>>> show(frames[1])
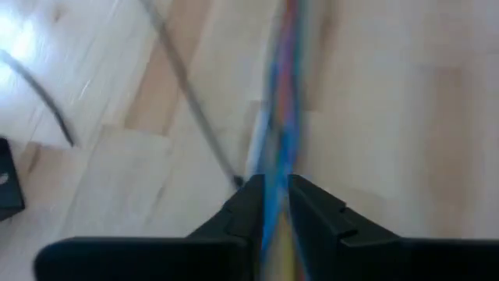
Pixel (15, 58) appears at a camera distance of 176 mm.
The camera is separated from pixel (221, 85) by 162 mm.
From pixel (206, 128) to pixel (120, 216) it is 69 mm.
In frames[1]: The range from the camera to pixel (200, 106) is 158 mm.
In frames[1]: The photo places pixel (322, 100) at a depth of 155 mm.
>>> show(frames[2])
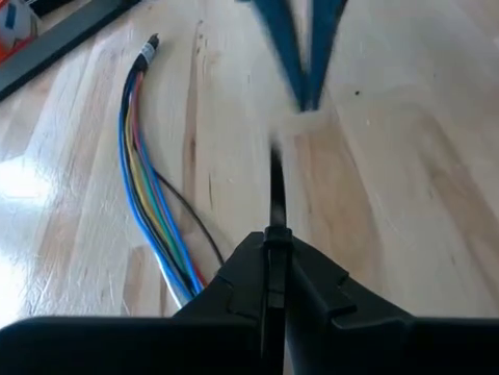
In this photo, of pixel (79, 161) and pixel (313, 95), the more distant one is pixel (79, 161).
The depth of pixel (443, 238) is 141 mm.
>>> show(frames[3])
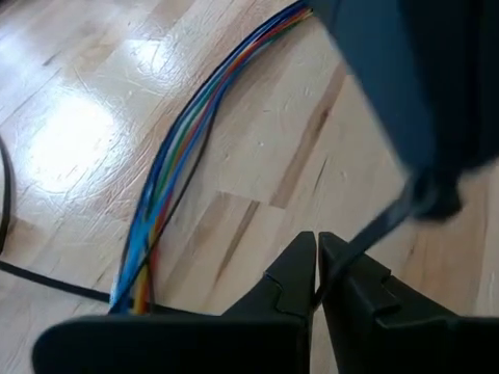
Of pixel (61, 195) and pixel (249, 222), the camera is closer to pixel (249, 222).
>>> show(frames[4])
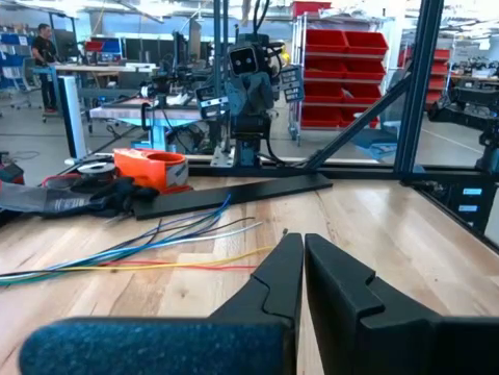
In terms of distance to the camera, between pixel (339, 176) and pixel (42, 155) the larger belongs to pixel (42, 155).
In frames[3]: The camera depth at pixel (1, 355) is 175 mm.
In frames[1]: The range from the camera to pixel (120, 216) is 142 mm.
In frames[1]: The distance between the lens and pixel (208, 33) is 174 mm.
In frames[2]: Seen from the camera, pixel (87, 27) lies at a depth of 396 mm.
